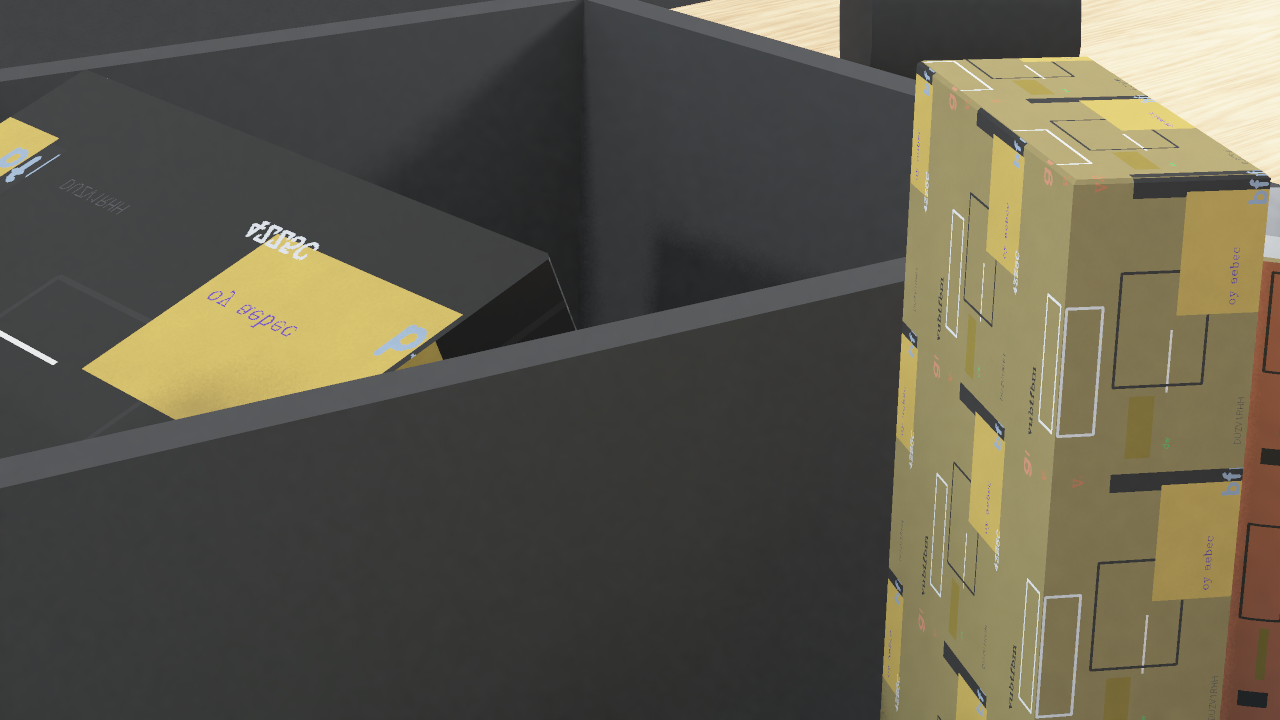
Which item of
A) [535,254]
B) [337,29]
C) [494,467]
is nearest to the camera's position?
[494,467]

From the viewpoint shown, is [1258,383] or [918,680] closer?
[918,680]

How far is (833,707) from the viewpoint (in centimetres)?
73.6

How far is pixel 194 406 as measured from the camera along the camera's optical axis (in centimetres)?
68.8

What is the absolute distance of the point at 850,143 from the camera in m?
0.909

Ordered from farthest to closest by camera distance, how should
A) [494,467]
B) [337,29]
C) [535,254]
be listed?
[337,29]
[535,254]
[494,467]

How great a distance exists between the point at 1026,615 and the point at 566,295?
45.5 cm

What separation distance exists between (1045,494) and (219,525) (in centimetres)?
16.3

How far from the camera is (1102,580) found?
58.1cm

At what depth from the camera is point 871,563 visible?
731mm

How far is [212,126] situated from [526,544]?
0.636 feet

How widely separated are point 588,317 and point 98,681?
0.446m

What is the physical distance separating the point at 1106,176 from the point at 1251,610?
0.206 m

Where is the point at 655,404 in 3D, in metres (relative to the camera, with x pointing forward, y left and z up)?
(0.673, -0.003, -0.010)

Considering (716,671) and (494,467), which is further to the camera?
(716,671)

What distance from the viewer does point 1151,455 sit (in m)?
0.574

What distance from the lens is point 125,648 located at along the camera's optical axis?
600 mm

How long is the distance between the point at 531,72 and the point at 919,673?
0.382 metres

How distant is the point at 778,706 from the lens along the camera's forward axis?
724 mm

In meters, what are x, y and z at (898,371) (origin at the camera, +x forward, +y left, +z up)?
(0.719, -0.061, -0.003)

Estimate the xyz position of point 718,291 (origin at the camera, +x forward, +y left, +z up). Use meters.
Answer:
(0.971, -0.025, 0.022)

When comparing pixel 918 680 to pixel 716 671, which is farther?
pixel 716 671

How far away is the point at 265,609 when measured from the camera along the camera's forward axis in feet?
2.033
